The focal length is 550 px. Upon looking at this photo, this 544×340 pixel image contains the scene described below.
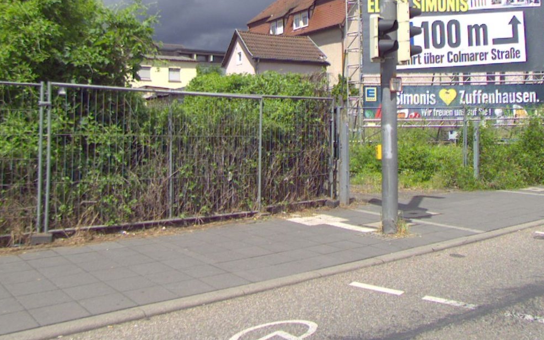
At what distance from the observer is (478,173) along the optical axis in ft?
45.0

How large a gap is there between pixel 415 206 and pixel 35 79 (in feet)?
22.3

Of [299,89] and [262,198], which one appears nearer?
[262,198]

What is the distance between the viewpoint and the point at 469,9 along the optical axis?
56.3 feet

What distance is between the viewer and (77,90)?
25.2 ft

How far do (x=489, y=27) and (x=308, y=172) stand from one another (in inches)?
418

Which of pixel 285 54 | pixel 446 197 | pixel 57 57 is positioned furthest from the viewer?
pixel 285 54

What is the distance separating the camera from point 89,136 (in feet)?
23.7

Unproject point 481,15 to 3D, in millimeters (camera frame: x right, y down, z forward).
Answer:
(6591, -4713, 17236)

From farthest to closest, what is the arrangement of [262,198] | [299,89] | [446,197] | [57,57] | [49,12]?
[446,197] > [299,89] > [262,198] > [49,12] > [57,57]

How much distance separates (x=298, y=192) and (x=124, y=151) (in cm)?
343

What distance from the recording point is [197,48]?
221 feet

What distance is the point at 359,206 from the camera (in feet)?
33.1

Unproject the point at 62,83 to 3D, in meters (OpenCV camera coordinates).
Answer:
(-2.68, -1.06, 6.80)

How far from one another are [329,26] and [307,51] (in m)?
7.72

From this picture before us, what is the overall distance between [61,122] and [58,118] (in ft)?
0.25

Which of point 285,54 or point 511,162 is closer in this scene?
point 511,162

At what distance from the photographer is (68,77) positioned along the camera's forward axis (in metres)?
7.34

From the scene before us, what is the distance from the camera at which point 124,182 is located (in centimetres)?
770

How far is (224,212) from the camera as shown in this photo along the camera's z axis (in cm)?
854

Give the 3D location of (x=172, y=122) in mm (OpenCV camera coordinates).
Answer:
(-1466, -664, 7900)

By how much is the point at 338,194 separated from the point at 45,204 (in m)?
5.43
